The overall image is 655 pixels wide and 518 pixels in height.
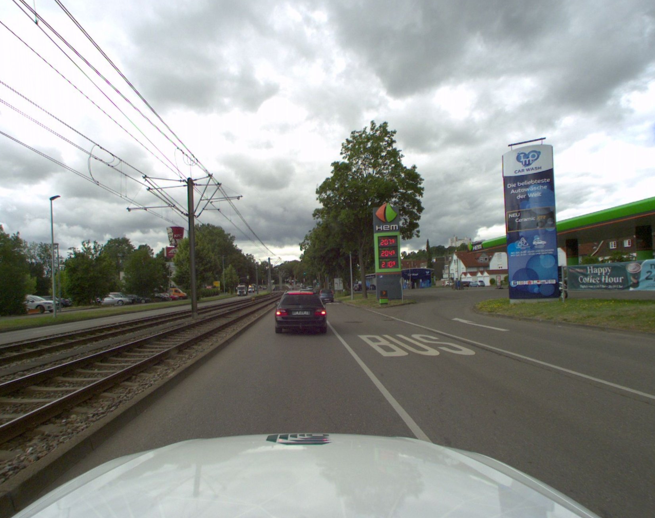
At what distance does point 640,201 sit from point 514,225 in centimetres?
1197

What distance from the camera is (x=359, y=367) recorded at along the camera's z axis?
7.19 m

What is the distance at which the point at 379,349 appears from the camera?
9447mm

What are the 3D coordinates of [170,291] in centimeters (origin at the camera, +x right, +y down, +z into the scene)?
(-2642, 539, 6163)

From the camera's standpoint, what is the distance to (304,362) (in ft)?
25.4

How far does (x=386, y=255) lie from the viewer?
105ft

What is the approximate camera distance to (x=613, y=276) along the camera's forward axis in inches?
582

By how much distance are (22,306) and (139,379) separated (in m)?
30.5

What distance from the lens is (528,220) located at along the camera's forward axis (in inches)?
765

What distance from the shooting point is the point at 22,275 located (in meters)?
28.0

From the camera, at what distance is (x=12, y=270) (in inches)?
1127

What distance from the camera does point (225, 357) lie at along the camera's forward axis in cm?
823

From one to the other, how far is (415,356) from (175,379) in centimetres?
507

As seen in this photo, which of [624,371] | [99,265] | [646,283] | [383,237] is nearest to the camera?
[624,371]

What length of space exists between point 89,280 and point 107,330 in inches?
1233

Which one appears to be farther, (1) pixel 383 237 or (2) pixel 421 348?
(1) pixel 383 237

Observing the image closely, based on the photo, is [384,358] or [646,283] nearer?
[384,358]

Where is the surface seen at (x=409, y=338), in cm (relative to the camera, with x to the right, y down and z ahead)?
(235, 232, 1143)

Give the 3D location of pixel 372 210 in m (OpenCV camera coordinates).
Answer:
(3.55, -3.92, 33.16)

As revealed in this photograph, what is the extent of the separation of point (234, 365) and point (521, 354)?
6.12 meters

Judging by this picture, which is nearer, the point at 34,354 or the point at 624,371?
the point at 624,371

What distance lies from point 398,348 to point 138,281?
54915mm

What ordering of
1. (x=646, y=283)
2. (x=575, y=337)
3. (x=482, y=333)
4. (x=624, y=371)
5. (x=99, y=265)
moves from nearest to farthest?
(x=624, y=371)
(x=575, y=337)
(x=482, y=333)
(x=646, y=283)
(x=99, y=265)
